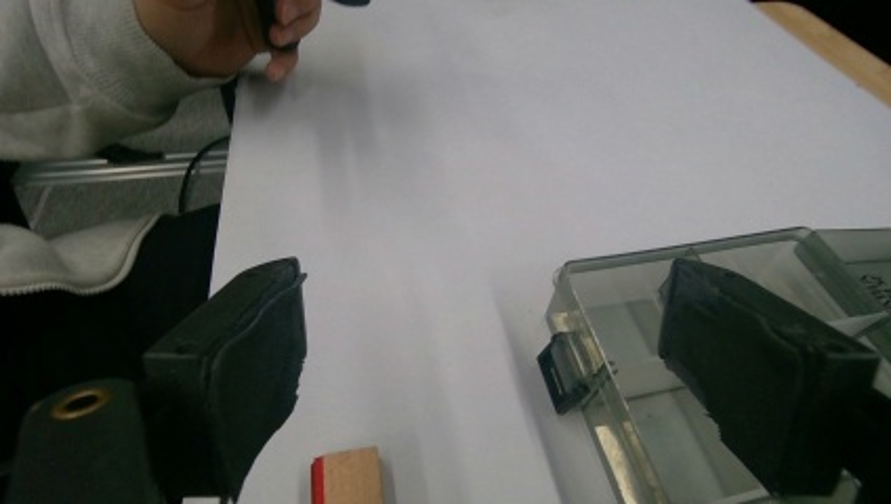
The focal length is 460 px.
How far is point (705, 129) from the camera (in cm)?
33.1
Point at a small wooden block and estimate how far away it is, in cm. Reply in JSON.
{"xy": [347, 469], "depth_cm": 16.6}
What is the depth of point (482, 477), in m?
0.181
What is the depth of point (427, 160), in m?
0.294
